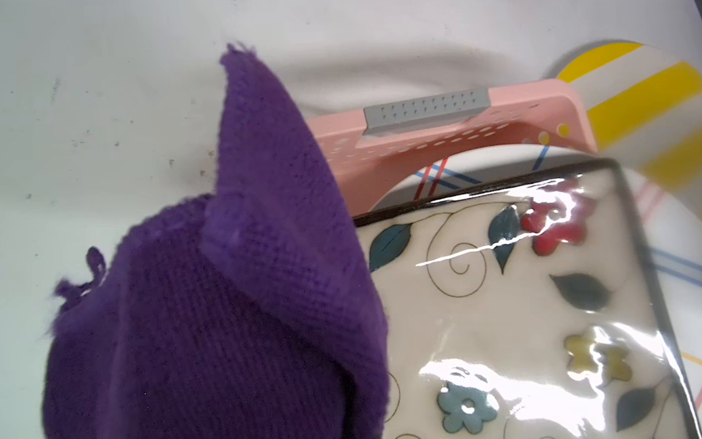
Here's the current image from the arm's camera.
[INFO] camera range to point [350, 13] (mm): 289
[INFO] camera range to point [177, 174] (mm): 247
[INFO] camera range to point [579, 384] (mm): 224
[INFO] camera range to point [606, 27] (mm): 354
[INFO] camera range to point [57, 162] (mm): 228
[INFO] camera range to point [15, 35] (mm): 227
